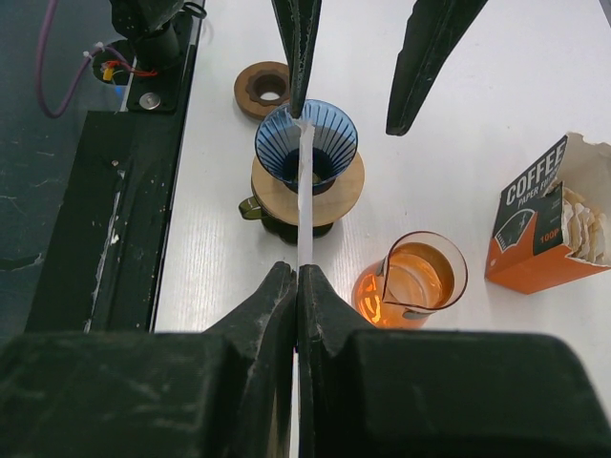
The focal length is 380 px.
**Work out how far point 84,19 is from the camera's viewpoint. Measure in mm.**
598

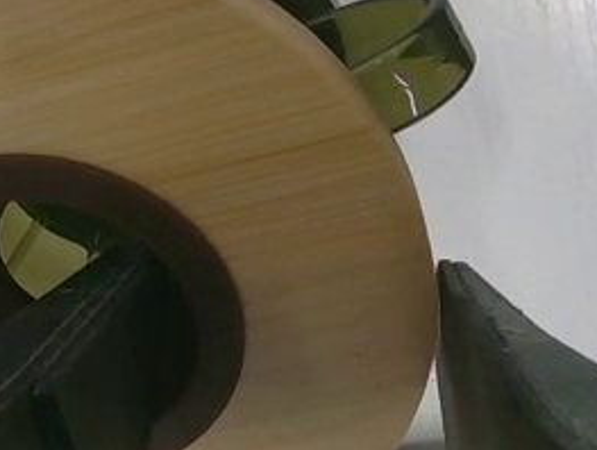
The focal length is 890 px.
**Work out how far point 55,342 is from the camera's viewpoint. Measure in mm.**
104

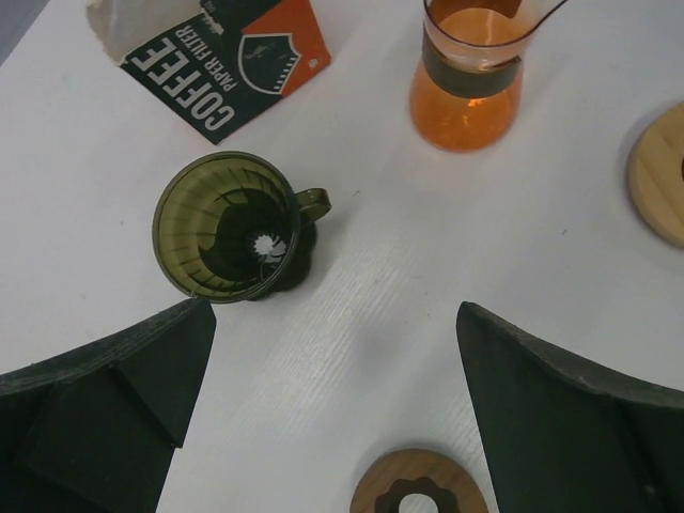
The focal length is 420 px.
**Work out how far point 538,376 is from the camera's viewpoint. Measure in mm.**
85

